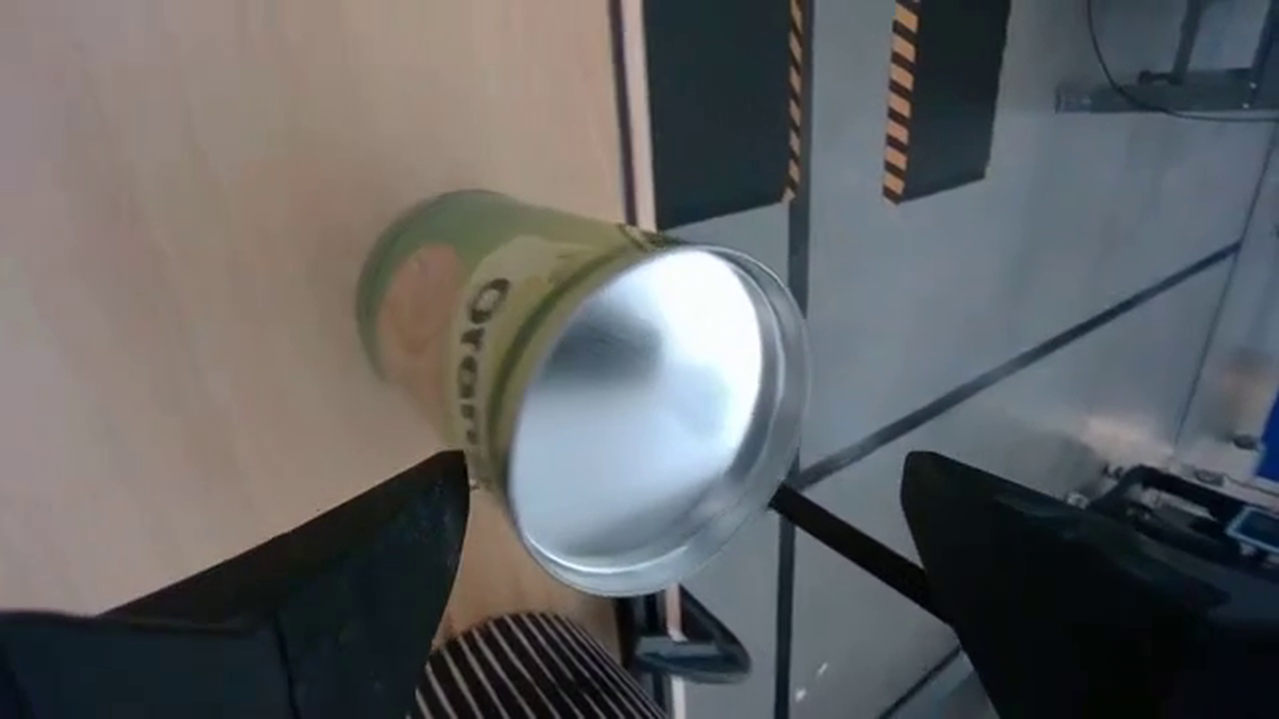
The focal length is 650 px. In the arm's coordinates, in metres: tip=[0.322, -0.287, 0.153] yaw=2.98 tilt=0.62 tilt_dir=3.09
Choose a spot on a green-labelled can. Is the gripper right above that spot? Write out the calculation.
Green-labelled can: at (602, 380)
Going straight down, the gripper lands at: (655, 449)
Error right in the image ≈ -0.012 m
Error up in the image ≈ 0.016 m
Image right, in the arm's axes = (cos(yaw), sin(yaw)) = (cos(2.98), sin(2.98)) = (-0.987, 0.161)
Image up, in the arm's axes = (-sin(yaw), cos(yaw)) = (-0.161, -0.987)
Move = error right × image right + error up × image up = -0.012 × (-0.987, 0.161) + 0.016 × (-0.161, -0.987) = (0.009, -0.018) m
Goal = tip + move = (0.322, -0.287) + (0.009, -0.018) = (0.331, -0.305) m
Distance to move = √(0.009² + (-0.018)²) = 0.02012 m
Lined up (within 0.02 m)? 0.02012 ≥ 0.02, so no
